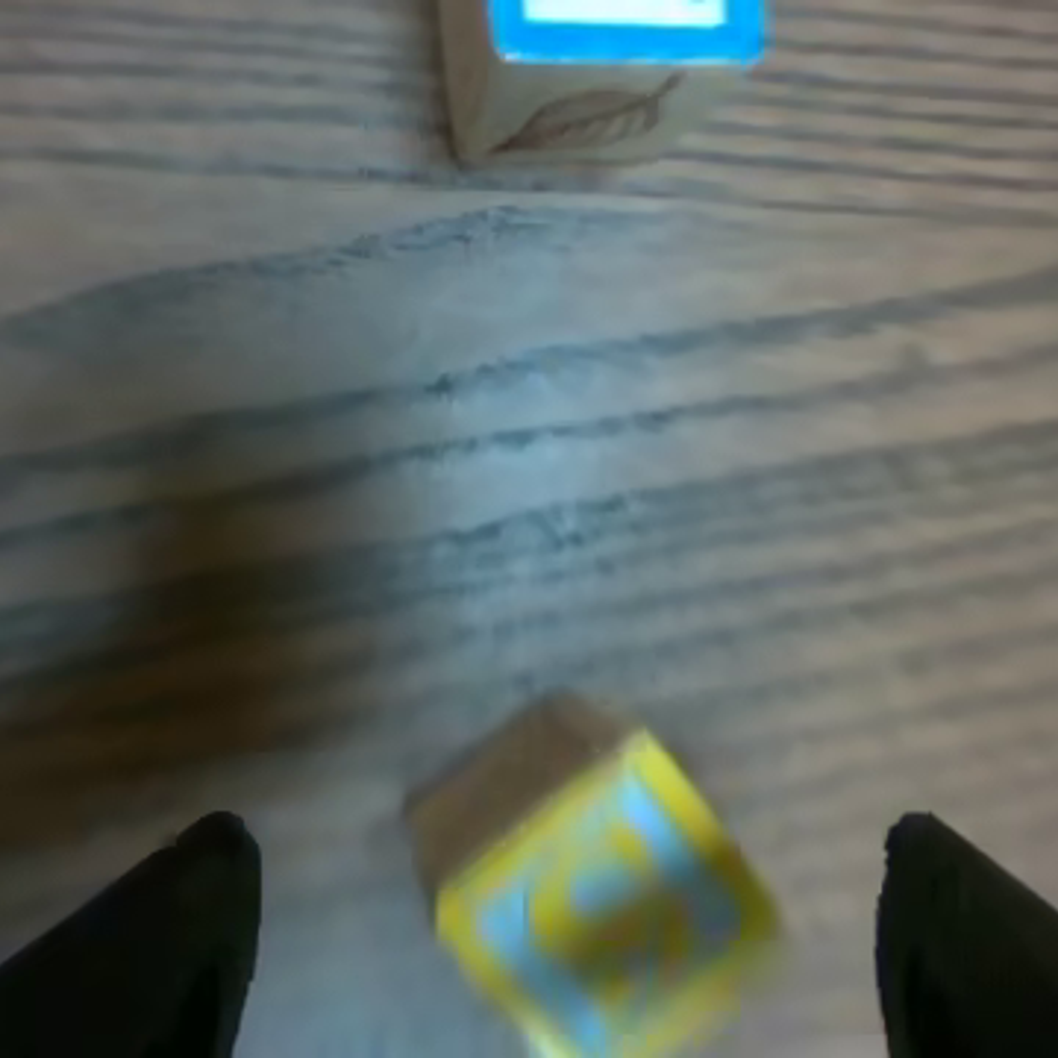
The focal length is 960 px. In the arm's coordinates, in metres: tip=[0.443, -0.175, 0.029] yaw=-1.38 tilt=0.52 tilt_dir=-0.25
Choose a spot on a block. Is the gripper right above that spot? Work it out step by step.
Block: pixel (601, 900)
Where the gripper would land: (541, 861)
Gap right in the picture ≈ 0.006 m
Gap up in the picture ≈ -0.004 m
Picture right, in the arm's axes = (cos(yaw), sin(yaw)) = (cos(-1.38), sin(-1.38)) = (0.190, -0.982)
Picture up, in the arm's axes = (-sin(yaw), cos(yaw)) = (0.982, 0.190)
Move = gap right × picture right + gap up × picture up = 0.006 × (0.190, -0.982) + (-0.004) × (0.982, 0.190) = (-0.003, -0.007) m
New position = tip + move = (0.443, -0.175) + (-0.003, -0.007) = (0.440, -0.182) m
Distance to move = √((-0.003)² + (-0.007)²) = 0.008 m
Lined up (within 0.02 m)? 0.008 < 0.02, so yes
